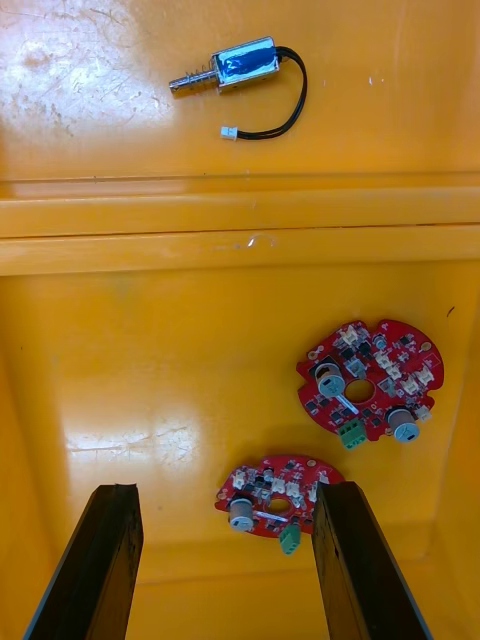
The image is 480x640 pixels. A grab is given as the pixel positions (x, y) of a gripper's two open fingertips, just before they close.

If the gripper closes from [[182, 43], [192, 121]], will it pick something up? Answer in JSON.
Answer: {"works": true}

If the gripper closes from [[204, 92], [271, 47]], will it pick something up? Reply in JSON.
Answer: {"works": false, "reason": "too_narrow"}

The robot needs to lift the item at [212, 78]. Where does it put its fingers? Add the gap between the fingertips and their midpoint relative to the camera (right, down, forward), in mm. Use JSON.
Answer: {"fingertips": [[230, 24], [243, 112]], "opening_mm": 39, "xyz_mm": [3, -120, 195]}

